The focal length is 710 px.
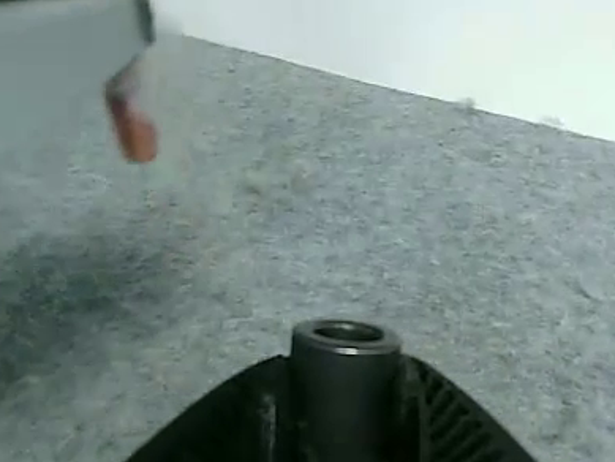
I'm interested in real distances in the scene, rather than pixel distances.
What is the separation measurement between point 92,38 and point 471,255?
0.798ft

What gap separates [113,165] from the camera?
0.44 meters

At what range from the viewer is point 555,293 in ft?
1.05

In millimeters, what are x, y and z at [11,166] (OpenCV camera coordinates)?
(-175, -38, 447)

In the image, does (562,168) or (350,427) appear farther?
(562,168)

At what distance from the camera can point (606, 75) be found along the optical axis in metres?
0.43

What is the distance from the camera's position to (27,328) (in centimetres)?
32.0

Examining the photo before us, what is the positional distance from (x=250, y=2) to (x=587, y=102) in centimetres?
27.9

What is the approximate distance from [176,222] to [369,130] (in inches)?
6.01

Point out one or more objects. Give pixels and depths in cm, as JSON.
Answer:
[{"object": "black sleeve", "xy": [335, 432], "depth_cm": 12.0}]

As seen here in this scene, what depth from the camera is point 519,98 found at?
0.47m

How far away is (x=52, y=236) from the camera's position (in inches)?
14.97

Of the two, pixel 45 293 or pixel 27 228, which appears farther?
pixel 27 228

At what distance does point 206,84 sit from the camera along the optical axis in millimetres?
547

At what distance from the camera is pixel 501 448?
0.10m

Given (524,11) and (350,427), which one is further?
(524,11)

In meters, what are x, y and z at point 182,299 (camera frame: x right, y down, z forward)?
(-0.056, 0.031, 0.330)

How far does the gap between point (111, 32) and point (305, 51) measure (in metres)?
0.43
